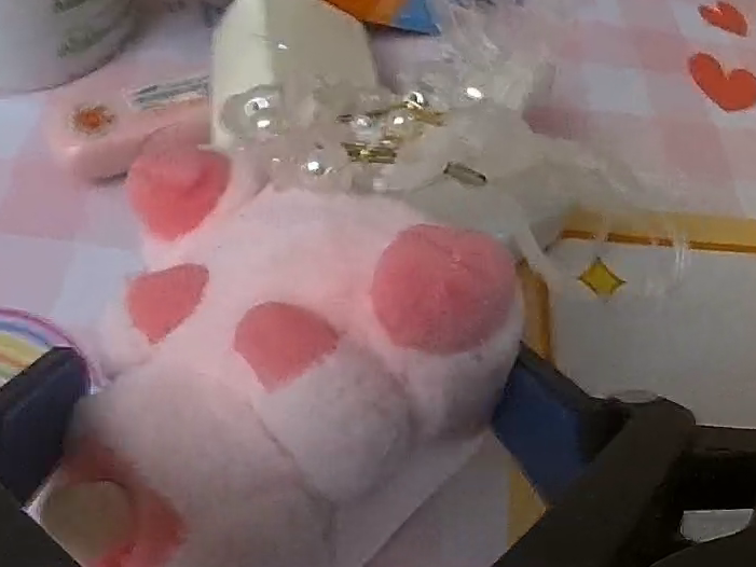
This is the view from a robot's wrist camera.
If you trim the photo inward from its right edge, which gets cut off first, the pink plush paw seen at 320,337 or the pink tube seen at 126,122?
The pink plush paw.
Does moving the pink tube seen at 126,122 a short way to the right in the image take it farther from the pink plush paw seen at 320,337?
No.
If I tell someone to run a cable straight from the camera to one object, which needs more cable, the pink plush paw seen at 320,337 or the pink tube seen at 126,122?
The pink tube.
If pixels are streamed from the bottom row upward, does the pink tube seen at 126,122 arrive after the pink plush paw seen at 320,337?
Yes.
